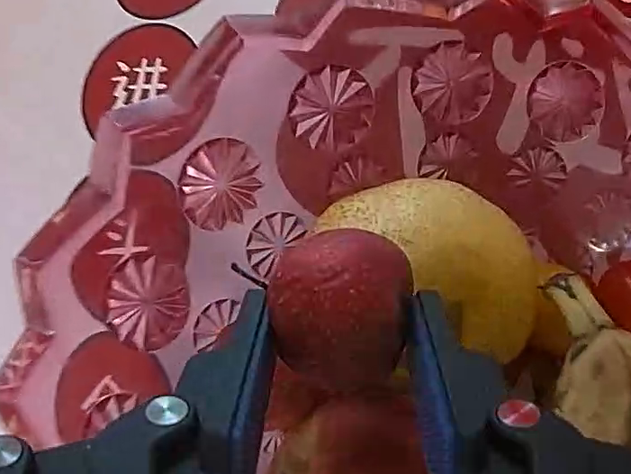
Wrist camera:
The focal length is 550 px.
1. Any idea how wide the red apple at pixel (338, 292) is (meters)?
0.028 m
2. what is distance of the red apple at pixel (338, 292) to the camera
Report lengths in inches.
4.2 in
